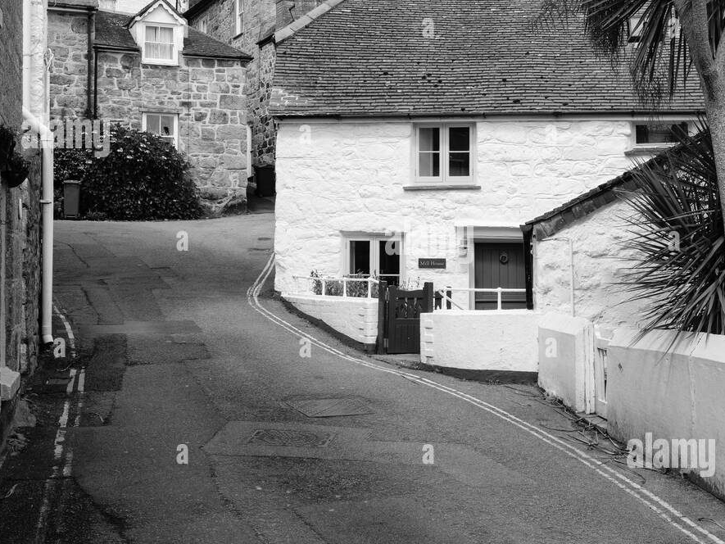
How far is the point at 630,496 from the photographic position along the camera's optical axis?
8.67 meters

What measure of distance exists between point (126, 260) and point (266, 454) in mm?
15881

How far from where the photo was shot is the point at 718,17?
9.66 meters

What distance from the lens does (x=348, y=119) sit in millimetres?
21989

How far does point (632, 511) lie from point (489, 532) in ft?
4.71

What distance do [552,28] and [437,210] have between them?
5.06 metres

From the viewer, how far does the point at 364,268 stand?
2242cm

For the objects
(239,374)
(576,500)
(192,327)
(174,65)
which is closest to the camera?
(576,500)

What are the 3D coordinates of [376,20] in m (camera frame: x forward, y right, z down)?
(24.11, 0.34, -6.07)

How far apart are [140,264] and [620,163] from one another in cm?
1170

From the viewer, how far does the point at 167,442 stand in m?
10.4

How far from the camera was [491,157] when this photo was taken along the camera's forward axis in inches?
857

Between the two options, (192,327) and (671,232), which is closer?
(671,232)

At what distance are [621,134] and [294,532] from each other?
1602 centimetres

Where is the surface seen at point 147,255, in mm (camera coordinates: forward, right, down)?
(25791, -5480, -426)

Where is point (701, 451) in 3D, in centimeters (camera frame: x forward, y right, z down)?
(888, 309, 163)

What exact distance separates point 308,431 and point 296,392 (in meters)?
2.23

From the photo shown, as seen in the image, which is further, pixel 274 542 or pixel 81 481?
pixel 81 481

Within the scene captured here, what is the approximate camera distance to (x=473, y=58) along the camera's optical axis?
22.9m

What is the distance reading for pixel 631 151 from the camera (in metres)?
21.3

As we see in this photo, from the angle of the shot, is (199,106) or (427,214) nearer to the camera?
(427,214)

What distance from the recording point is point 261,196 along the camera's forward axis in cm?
3812

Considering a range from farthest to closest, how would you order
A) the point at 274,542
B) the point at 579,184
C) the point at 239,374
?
1. the point at 579,184
2. the point at 239,374
3. the point at 274,542
